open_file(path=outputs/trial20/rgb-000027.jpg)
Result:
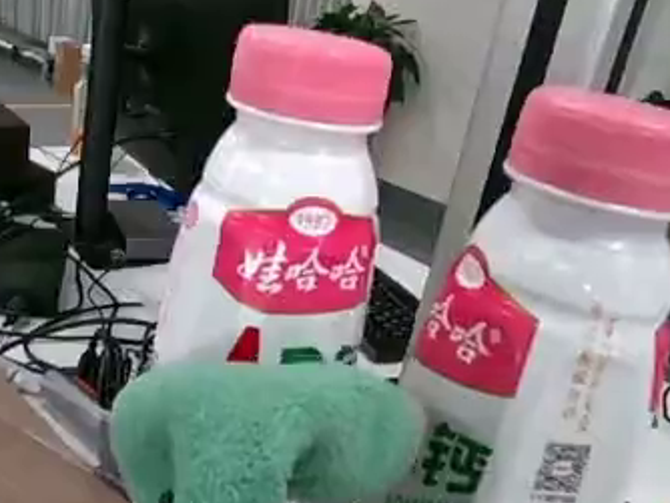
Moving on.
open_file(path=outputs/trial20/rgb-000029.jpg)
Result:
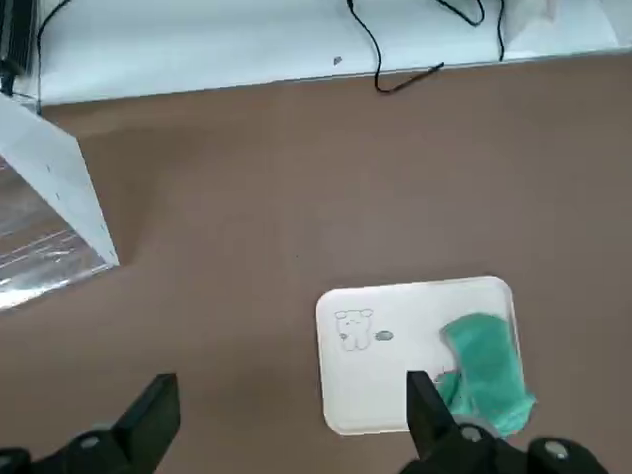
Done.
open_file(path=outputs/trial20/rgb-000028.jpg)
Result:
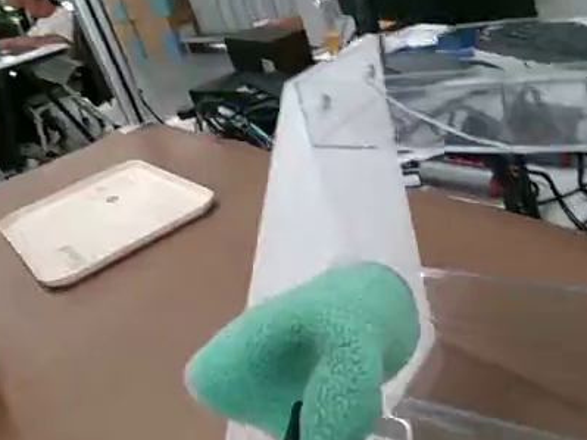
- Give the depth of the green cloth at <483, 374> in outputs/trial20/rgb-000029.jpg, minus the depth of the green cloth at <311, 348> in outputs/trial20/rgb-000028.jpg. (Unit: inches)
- 16.8in
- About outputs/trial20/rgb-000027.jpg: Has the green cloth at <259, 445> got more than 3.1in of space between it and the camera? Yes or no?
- yes
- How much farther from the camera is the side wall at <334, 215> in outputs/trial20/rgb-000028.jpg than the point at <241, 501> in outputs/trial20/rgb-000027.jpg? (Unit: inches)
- 6.4in
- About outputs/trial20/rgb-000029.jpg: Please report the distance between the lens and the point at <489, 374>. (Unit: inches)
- 22.3in
